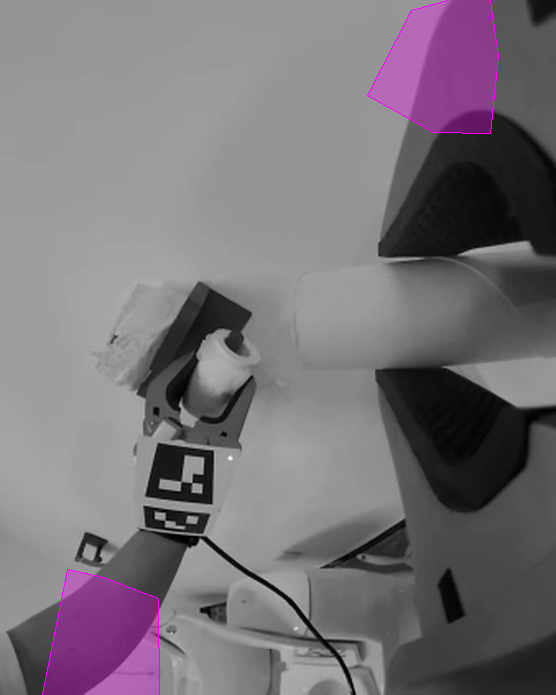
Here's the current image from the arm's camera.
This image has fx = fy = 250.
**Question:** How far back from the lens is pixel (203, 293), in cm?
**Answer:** That's 32.0 cm.

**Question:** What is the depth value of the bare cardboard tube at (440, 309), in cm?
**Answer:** I'd estimate 7.9 cm.

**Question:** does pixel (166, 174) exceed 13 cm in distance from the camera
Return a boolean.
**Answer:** true

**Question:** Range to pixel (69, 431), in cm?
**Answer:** Depth: 45.5 cm.

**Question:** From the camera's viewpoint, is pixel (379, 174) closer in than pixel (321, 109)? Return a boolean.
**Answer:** false

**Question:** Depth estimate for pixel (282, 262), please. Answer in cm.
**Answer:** That's 34.2 cm.

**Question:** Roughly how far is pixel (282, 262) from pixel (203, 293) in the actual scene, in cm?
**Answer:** Looks like 12.2 cm.

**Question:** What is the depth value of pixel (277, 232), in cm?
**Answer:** 32.1 cm from the camera.

